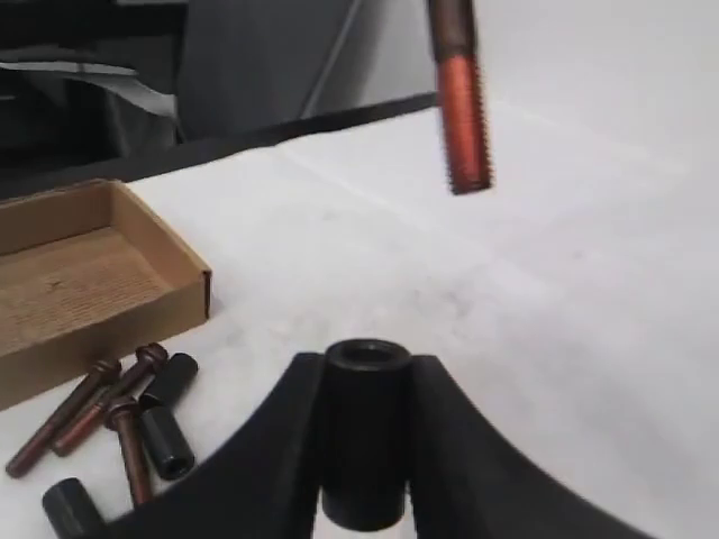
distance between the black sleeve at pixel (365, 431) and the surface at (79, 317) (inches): 12.3
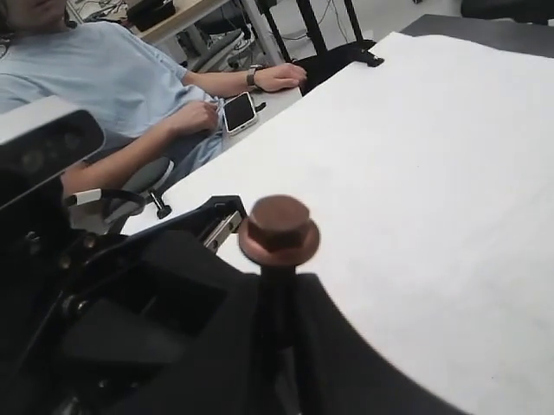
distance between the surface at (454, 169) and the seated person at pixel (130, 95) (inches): 33.3
